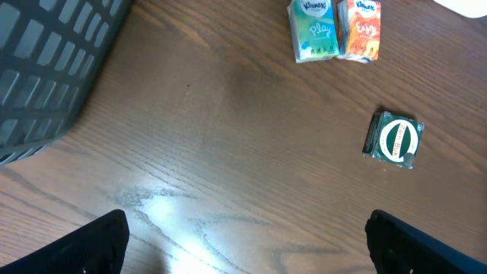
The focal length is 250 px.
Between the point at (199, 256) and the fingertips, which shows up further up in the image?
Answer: In the image, the fingertips appear further up.
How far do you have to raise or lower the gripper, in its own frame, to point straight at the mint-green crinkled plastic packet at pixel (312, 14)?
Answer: For the arm to point straight at the mint-green crinkled plastic packet at pixel (312, 14), its up/down shift in the gripper's own frame is 0.07 metres up.
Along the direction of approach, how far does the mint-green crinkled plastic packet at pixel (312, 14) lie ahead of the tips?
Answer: The mint-green crinkled plastic packet at pixel (312, 14): 0.26 metres.
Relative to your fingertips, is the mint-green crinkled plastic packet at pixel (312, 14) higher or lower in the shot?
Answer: In the shot, the mint-green crinkled plastic packet at pixel (312, 14) appears higher than the fingertips.
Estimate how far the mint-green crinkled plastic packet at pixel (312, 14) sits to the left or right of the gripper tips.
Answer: Looks like 0.08 metres right.
